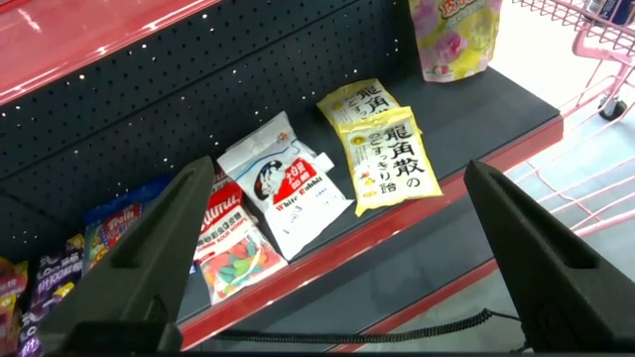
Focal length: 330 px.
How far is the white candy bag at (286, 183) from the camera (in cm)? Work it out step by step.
Physical span ≈ 11.9 cm
Edge pixels: (256, 206), (315, 162)
Span in pixels = √((315 - 256)² + (206 - 162)²) = 74 px
Distance = focal length × physical span / span in pixels = 330 × 11.9 / 74 = 53.1 cm
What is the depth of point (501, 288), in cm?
86.7
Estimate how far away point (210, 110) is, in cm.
58.7
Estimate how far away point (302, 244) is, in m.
0.501
